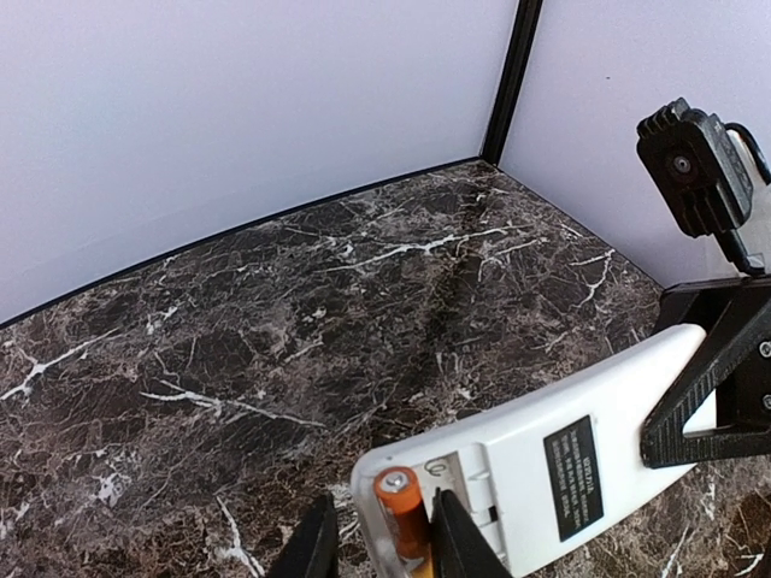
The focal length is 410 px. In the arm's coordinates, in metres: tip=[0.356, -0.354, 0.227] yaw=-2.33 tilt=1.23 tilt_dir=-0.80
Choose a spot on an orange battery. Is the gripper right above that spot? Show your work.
Orange battery: at (398, 487)
Where the gripper would land: (385, 509)
Gap right in the picture: about 0.001 m
Gap up in the picture: about 0.002 m
Picture right, in the arm's axes = (cos(yaw), sin(yaw)) = (cos(-2.33), sin(-2.33)) = (-0.688, -0.725)
Picture up, in the arm's axes = (-sin(yaw), cos(yaw)) = (0.725, -0.688)
Move = gap right * picture right + gap up * picture up = 0.001 * (-0.688, -0.725) + 0.002 * (0.725, -0.688) = (0.001, -0.002) m
Goal = tip + move = (0.356, -0.354) + (0.001, -0.002) = (0.357, -0.356) m
Distance to move = sqrt(0.001^2 + (-0.002)^2) = 0.002 m
Lined up (within 0.02 m)? 0.002 < 0.02, so yes
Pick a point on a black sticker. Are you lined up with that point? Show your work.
Black sticker: at (571, 458)
Where the gripper would land: (385, 509)
Gap right in the picture: about 0.052 m
Gap up in the picture: about 0.011 m
Picture right, in the arm's axes = (cos(yaw), sin(yaw)) = (cos(-2.33), sin(-2.33)) = (-0.688, -0.725)
Picture up, in the arm's axes = (-sin(yaw), cos(yaw)) = (0.725, -0.688)
Move = gap right * picture right + gap up * picture up = 0.052 * (-0.688, -0.725) + 0.011 * (0.725, -0.688) = (-0.028, -0.045) m
Goal = tip + move = (0.356, -0.354) + (-0.028, -0.045) = (0.328, -0.399) m
Distance to move = sqrt((-0.028)^2 + (-0.045)^2) = 0.053 m
Lined up (within 0.02 m)? 0.053 >= 0.02, so no
